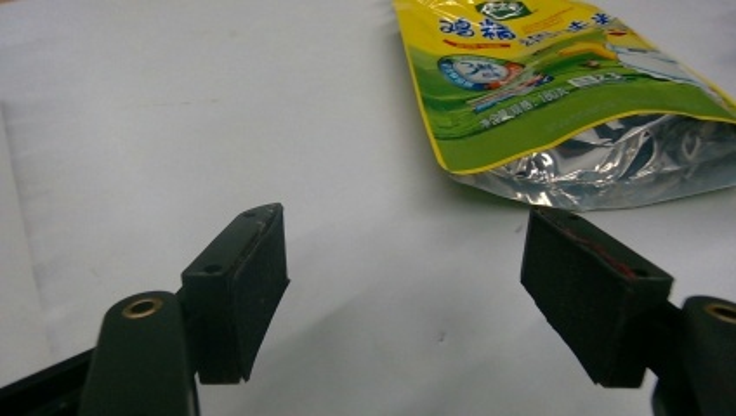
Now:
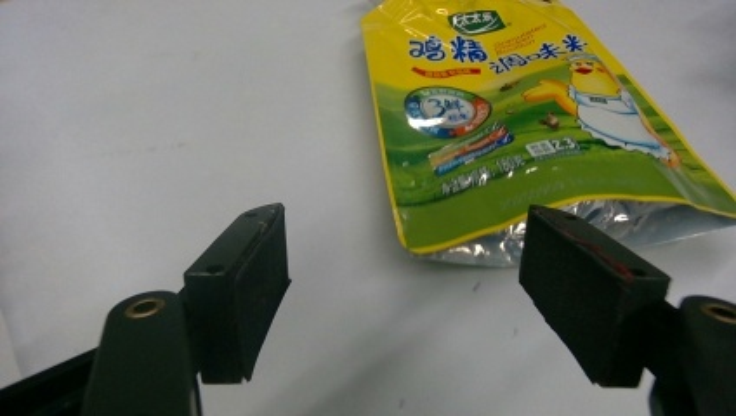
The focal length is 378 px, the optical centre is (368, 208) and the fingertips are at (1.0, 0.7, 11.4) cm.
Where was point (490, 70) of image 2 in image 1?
[520, 44]
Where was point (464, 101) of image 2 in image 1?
[496, 65]
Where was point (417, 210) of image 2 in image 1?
[456, 142]
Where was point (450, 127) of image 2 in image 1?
[484, 82]
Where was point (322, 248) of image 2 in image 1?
[353, 190]
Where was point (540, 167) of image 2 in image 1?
[586, 93]
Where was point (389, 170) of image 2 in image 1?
[426, 112]
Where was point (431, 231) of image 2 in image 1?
[472, 157]
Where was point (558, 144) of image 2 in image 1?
[602, 77]
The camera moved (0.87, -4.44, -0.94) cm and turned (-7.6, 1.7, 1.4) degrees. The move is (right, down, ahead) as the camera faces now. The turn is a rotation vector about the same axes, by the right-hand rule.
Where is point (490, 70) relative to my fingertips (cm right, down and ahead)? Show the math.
In image 1: (520, 44)
Lens distortion: small
Without the rotation = (520, 44) rotated by (7.6, -1.7, -1.4) degrees = (512, -21)
Shift in y = -21 - 70 = -91 px
Pixels from centre = -21 - 208 = -229 px
Depth = (focal length * move down - pixels from centre * move ahead) / shift = (378 * (-4.44) - (-229) * (-0.94)) / (-91) = (-1678.32 - 215.26) / (-91) = -1893.58 / (-91) = 20.8 cm
Right of the camera = (x - centre x) * depth / focal length = (490 - 368) * 20.8 / 378 = 6.7 cm
Down from the camera = (y - centre y) * depth / focal length = (70 - 208) * 20.8 / 378 = -7.6 cm
Offset = (right, down, depth) - fingertips = (6.7, -7.6, 20.8) - (1.0, 0.7, 11.4) = (5.7, -8.3, 9.4) cm
Between the fingers? no
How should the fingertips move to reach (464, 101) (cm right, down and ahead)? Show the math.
In image 1: (496, 65)
Lens distortion: small
Without the rotation = (496, 65) rotated by (7.6, -1.7, -1.4) degrees = (487, 3)
Shift in y = 3 - 101 = -98 px
Pixels from centre = 3 - 208 = -205 px
Depth = (focal length * move down - pixels from centre * move ahead) / shift = (378 * (-4.44) - (-205) * (-0.94)) / (-98) = (-1678.32 - 192.7) / (-98) = -1871.02 / (-98) = 19.1 cm
Right of the camera = (x - centre x) * depth / focal length = (464 - 368) * 19.1 / 378 = 4.9 cm
Down from the camera = (y - centre y) * depth / focal length = (101 - 208) * 19.1 / 378 = -5.4 cm
Offset = (right, down, depth) - fingertips = (4.9, -5.4, 19.1) - (1.0, 0.7, 11.4) = (3.9, -6.1, 7.7) cm
Between the fingers? no
